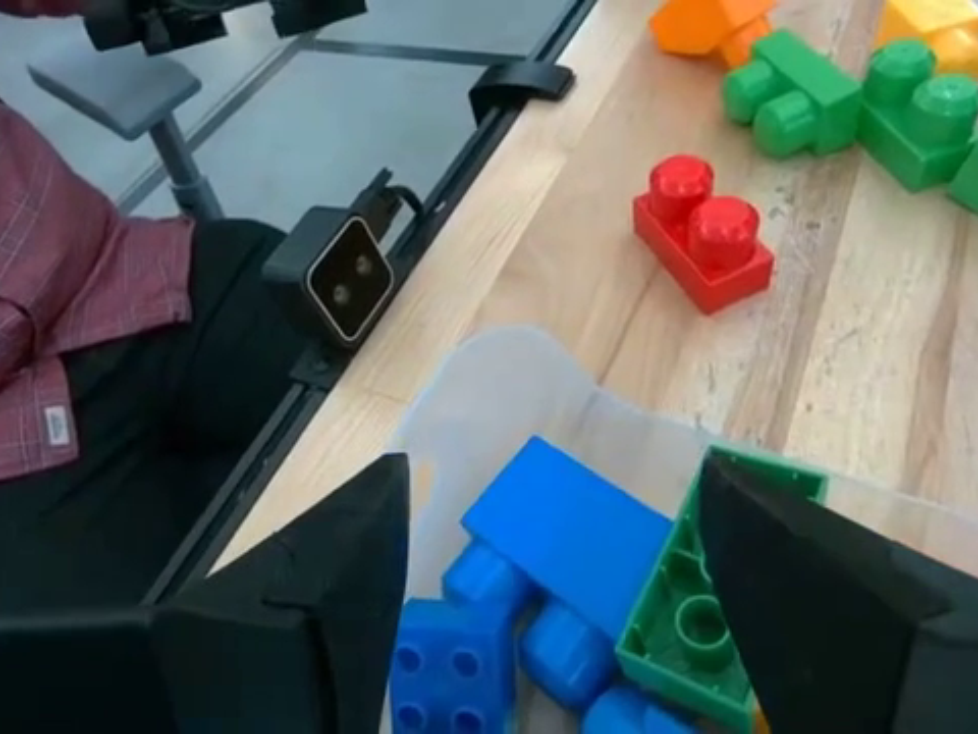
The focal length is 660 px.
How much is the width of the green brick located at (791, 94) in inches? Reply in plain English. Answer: The green brick located at (791, 94): about 2.4 inches.
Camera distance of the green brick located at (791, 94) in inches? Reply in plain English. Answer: About 11.9 inches from the camera.
